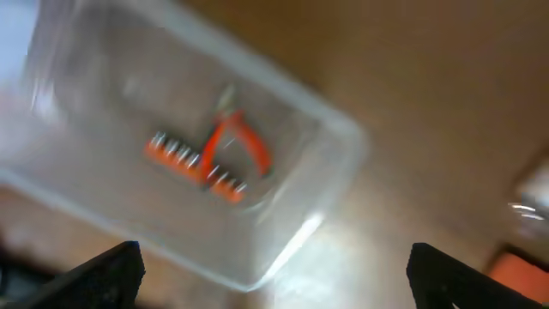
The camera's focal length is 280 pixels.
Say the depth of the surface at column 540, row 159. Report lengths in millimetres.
330 millimetres
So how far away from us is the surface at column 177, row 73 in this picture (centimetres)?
30.1 centimetres
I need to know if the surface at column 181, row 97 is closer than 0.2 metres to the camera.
Nope
